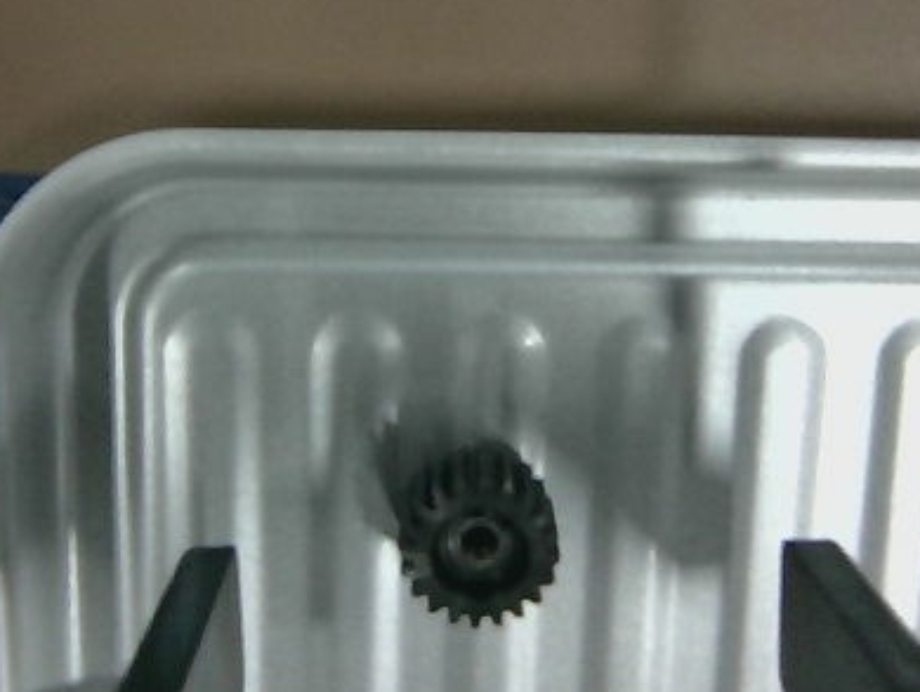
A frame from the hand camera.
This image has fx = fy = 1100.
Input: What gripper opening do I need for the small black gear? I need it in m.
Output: roughly 0.020 metres
